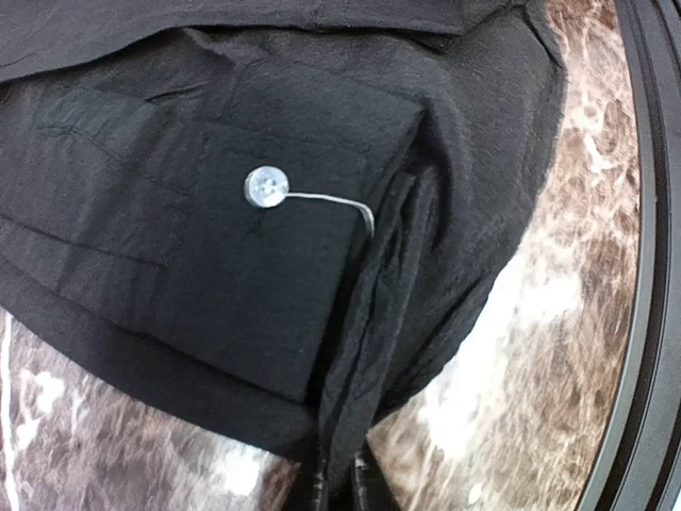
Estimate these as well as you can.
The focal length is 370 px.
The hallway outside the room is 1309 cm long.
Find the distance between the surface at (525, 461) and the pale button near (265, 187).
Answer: Approximately 11.6 cm.
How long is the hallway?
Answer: The hallway is 1309 cm long.
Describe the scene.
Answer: A piece of black fabric with folds and seams lies on a shiny brown and white marbled surface. A clear, pale button with a thin light-coloured strand beside it sits on the fabric. A dark, curved edge runs along the right side.
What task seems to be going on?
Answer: Handling a black cloth item
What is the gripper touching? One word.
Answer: Fabric
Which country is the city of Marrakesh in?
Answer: Morocco
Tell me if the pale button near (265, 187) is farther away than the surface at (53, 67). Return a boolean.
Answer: False
